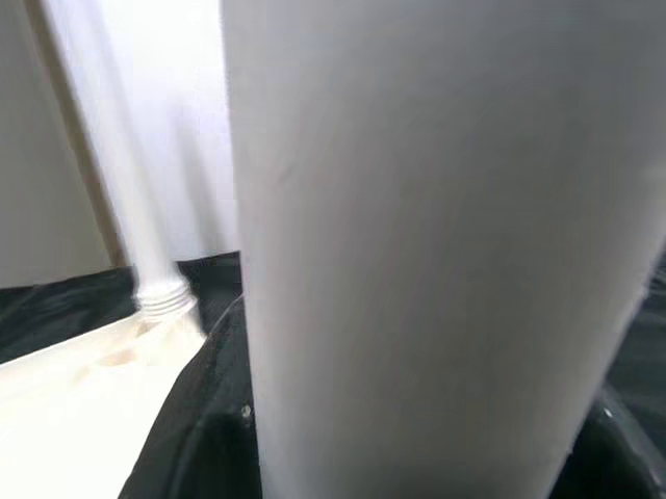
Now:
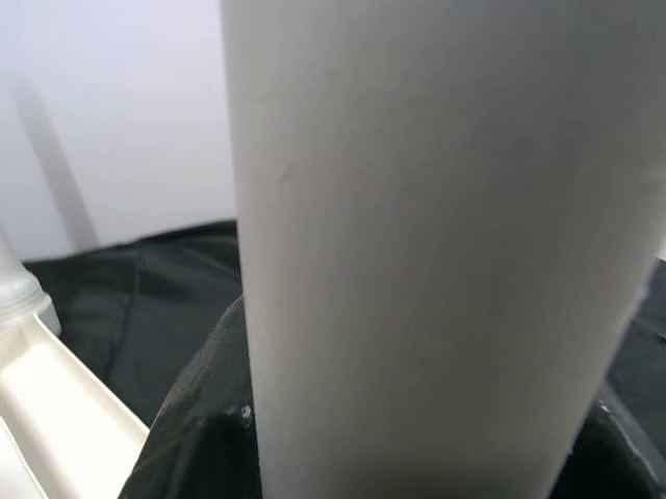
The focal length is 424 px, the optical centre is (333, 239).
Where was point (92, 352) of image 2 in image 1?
hidden
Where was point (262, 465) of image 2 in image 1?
moved
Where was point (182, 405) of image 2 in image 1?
on the gripper
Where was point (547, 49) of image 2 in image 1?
out of view
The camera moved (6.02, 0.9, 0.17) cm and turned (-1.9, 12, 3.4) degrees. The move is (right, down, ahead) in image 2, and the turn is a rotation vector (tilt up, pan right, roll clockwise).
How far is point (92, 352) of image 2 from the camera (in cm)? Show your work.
In image 1: hidden, so can't triangulate
Depth by eye ≈ 37.9 cm
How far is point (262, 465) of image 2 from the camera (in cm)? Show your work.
In image 1: it moved, so can't triangulate
Depth by eye ≈ 6.4 cm
